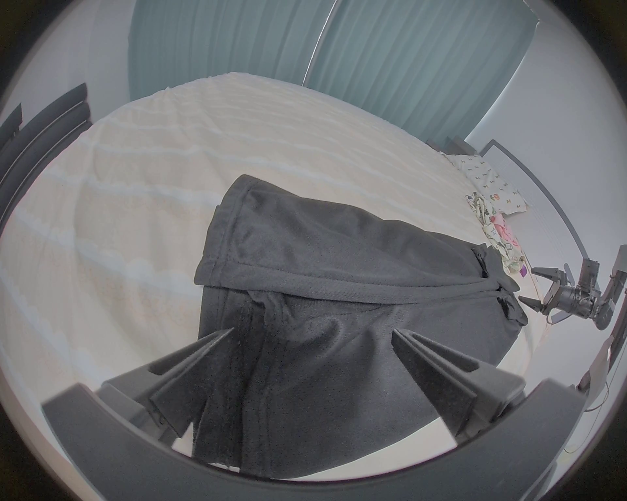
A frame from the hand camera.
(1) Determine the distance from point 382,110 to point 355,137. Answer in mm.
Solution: 1259 mm
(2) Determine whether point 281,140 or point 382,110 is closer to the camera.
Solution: point 281,140
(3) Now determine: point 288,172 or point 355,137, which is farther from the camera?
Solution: point 355,137
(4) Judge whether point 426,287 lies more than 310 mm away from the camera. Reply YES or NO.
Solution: NO
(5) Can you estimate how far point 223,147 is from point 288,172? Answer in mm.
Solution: 97 mm
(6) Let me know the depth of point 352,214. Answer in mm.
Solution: 169 mm
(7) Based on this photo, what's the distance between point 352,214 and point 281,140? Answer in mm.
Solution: 174 mm
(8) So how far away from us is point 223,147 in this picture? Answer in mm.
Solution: 185 mm
